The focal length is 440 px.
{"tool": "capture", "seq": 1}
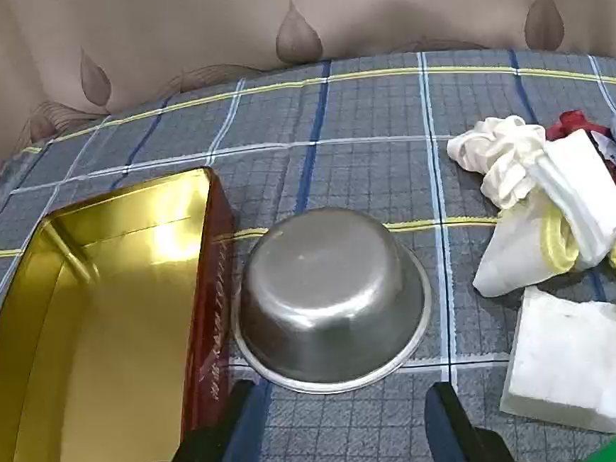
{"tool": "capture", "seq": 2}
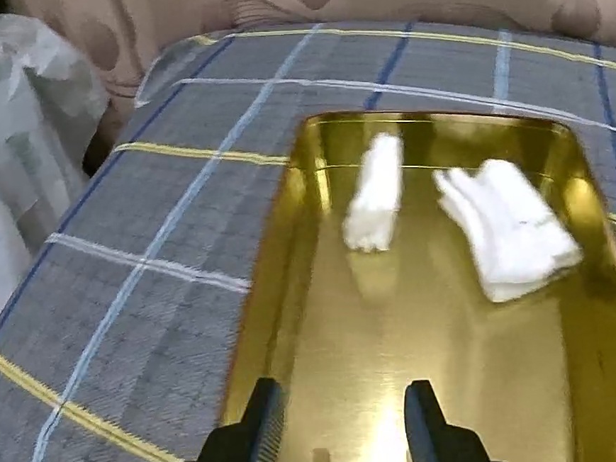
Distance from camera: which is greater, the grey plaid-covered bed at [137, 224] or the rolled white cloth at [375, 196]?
grey plaid-covered bed
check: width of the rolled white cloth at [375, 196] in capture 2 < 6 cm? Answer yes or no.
yes
